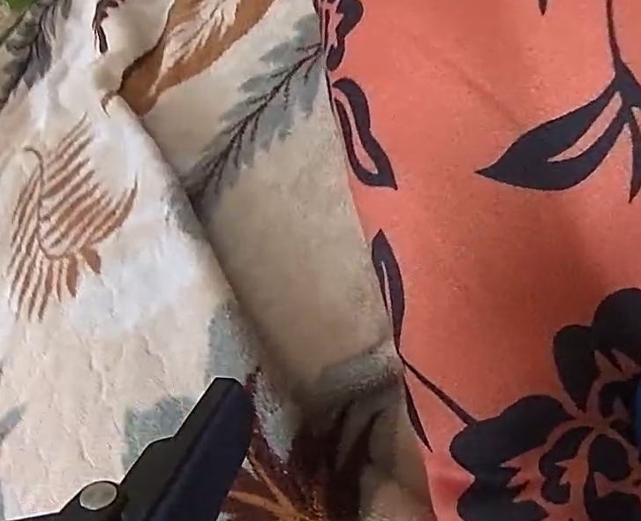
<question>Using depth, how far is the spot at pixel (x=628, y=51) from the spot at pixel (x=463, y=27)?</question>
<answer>3.7 centimetres.</answer>
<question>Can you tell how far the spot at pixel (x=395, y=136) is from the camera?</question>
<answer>11.8 centimetres.</answer>
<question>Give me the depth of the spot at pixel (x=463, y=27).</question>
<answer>10.8 centimetres.</answer>
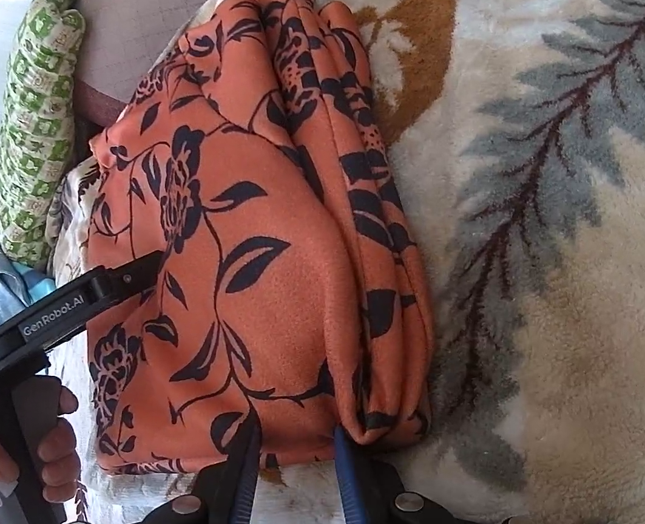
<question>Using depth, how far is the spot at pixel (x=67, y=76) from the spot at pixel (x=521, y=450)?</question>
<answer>63.7 centimetres.</answer>
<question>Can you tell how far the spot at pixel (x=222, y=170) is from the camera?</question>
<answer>14.4 centimetres.</answer>
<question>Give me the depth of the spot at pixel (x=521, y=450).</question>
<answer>8.0 centimetres.</answer>
